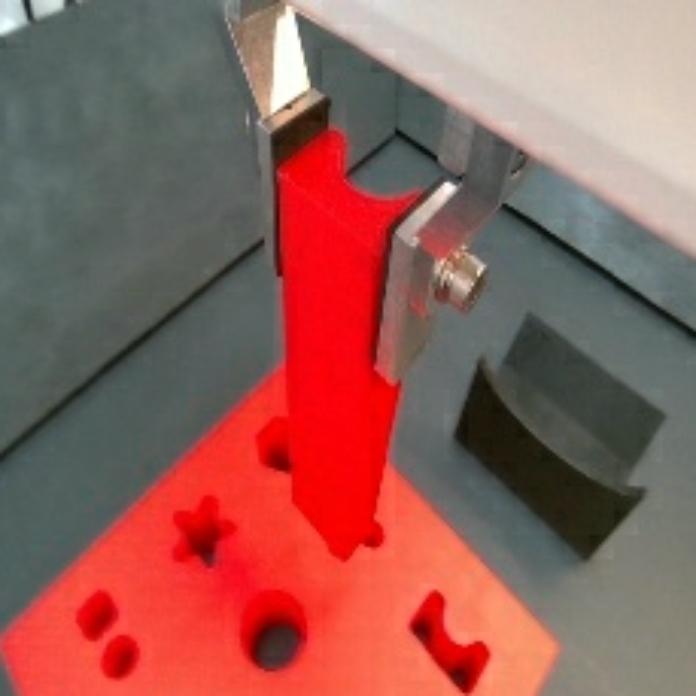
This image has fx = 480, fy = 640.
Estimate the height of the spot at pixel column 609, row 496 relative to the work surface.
roughly 0.057 m
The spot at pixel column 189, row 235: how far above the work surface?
roughly 0.035 m
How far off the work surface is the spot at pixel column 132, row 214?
roughly 0.062 m
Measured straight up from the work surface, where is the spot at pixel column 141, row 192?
roughly 0.069 m
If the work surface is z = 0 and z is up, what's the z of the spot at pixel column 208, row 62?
roughly 0.112 m
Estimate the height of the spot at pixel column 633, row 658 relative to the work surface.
roughly 0.000 m
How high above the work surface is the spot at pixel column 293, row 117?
roughly 0.259 m
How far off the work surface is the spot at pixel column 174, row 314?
roughly 0.000 m
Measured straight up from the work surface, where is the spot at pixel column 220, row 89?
roughly 0.096 m
